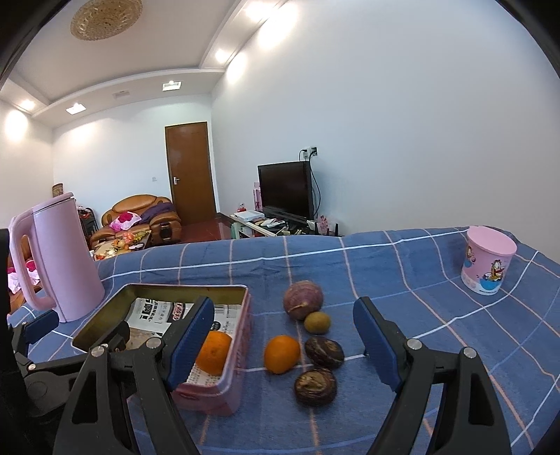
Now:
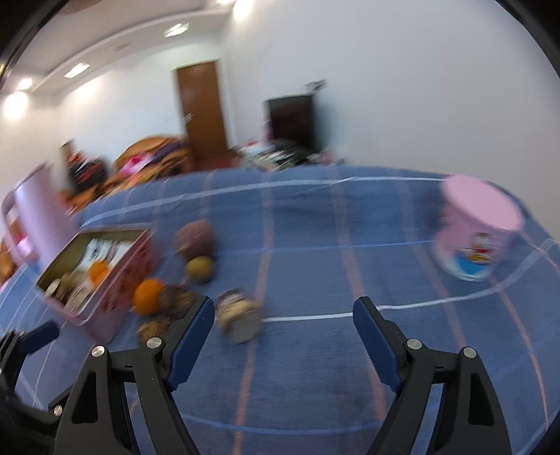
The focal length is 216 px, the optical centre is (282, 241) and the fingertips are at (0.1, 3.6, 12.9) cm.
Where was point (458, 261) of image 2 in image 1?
[484, 283]
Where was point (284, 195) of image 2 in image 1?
[359, 256]
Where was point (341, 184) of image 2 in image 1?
[399, 245]
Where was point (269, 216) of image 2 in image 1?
[353, 274]
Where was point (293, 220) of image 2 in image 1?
[370, 275]
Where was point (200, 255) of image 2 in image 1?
[316, 310]
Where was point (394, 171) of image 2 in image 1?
[425, 230]
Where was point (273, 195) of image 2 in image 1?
[351, 257]
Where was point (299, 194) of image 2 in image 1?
[371, 254]
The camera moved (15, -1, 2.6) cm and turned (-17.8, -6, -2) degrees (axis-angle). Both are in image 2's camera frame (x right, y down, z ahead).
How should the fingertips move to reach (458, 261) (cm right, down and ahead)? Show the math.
In image 1: (484, 283)
Lens distortion: too large to triangulate
Estimated depth ≈ 16.8 cm
Right of the camera ≈ 18.3 cm
Down from the camera ≈ 2.1 cm
Offset = (right, down, depth) - fingertips = (18.3, 2.1, 16.8) - (0.1, 3.6, 12.9) = (18.2, -1.5, 3.9) cm
If I closed now, would that point be between the fingertips? no
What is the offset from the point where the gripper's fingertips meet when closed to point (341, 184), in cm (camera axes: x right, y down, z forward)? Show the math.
In image 1: (399, 245)
Lens distortion: too large to triangulate
Estimated depth ≈ 25.8 cm
Right of the camera ≈ 7.5 cm
Down from the camera ≈ -7.1 cm
Offset = (right, down, depth) - fingertips = (7.5, -7.1, 25.8) - (0.1, 3.6, 12.9) = (7.4, -10.7, 12.9) cm
If I closed now, would that point be between the fingertips? no
